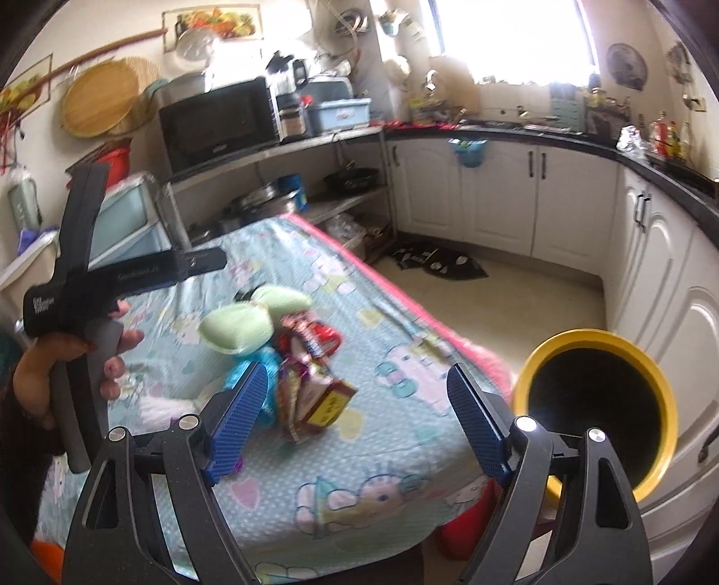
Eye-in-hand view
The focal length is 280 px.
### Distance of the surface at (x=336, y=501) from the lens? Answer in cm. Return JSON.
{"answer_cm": 17.3}

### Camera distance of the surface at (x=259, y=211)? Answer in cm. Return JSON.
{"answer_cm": 102.9}

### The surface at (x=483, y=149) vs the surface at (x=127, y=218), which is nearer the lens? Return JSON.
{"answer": "surface at (x=127, y=218)"}

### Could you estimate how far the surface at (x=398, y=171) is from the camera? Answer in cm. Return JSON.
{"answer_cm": 148.7}

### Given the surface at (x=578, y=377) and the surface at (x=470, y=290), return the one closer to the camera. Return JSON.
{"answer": "surface at (x=578, y=377)"}

